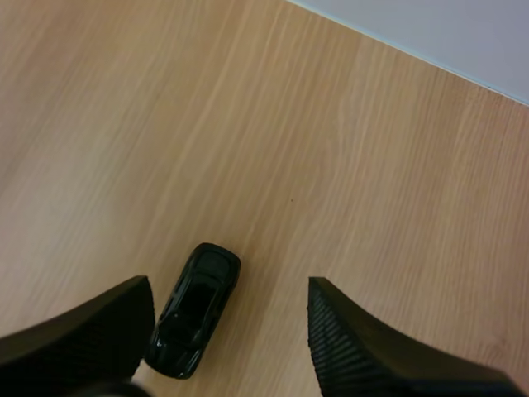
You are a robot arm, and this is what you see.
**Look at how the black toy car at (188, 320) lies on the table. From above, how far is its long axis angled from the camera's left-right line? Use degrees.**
64°

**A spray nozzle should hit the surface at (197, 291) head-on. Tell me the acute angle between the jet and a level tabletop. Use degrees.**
89°

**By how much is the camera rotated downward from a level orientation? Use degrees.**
78°

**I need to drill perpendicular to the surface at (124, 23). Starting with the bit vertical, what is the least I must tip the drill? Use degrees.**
0°

